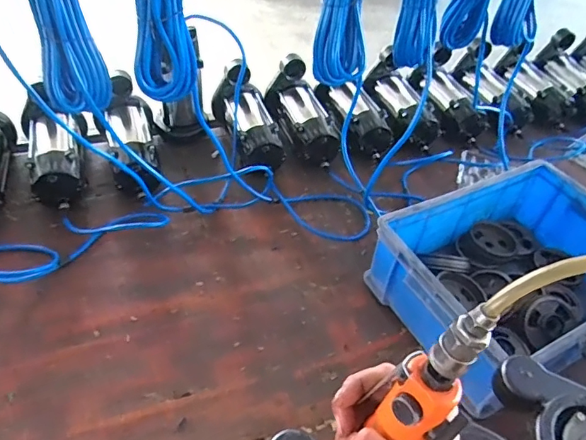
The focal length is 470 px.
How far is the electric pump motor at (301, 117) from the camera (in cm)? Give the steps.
Edges: (279, 65), (329, 166)
Real size ≈ 25.4 cm
Size in the image = √((329 - 279)² + (166 - 65)²) = 113 px
Distance = focal length · real size / size in the image = 470 · 25.4 / 113 = 105.6 cm
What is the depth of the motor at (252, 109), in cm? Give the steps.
Edges: (225, 65), (276, 170)
Real size ≈ 25.1 cm
Size in the image = √((276 - 225)² + (170 - 65)²) = 117 px
Distance = focal length · real size / size in the image = 470 · 25.1 / 117 = 100.8 cm
